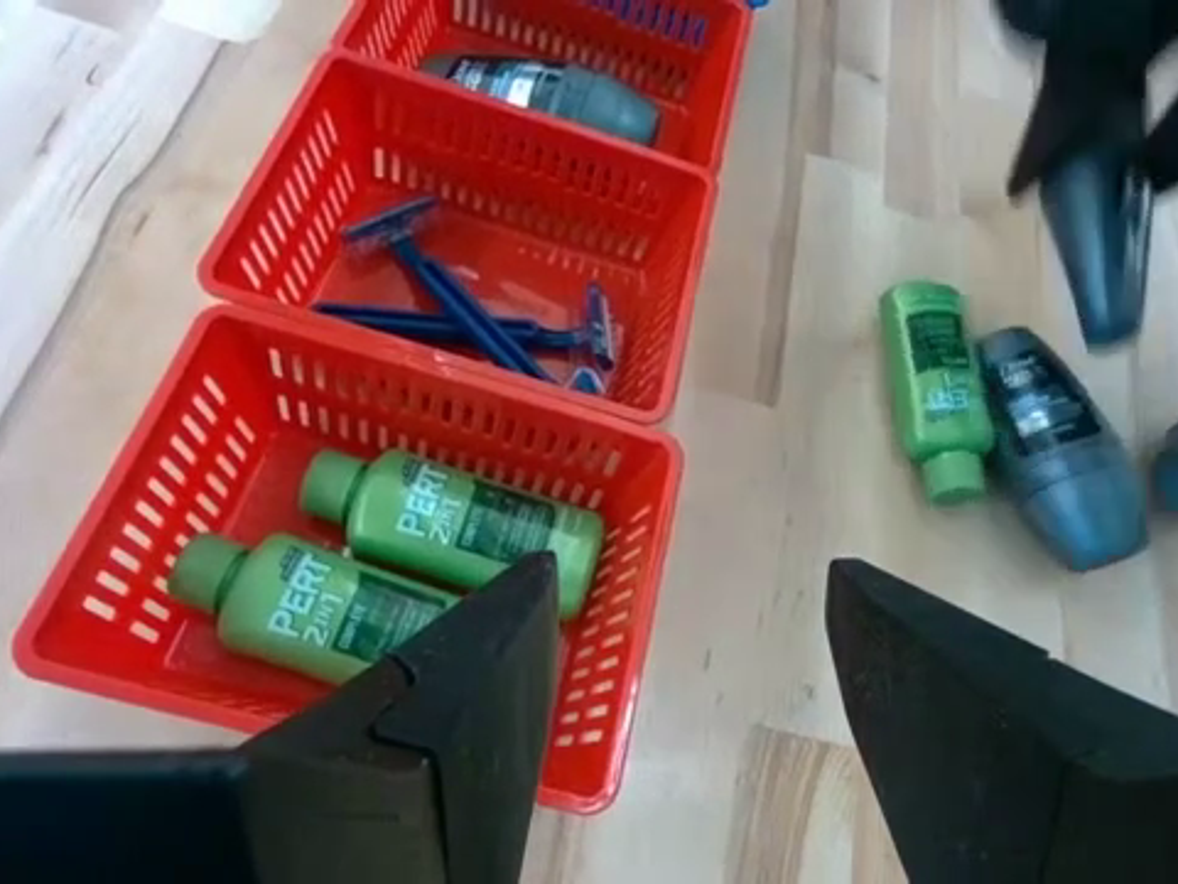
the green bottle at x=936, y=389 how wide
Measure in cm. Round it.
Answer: 4 cm or so.
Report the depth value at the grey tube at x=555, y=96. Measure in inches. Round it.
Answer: The depth is 12 in.
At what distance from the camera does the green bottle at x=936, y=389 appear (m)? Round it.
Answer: It's 0.33 m away.
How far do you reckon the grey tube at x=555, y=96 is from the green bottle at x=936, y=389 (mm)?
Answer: I'd say 196 mm.
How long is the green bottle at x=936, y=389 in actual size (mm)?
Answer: Around 99 mm long.
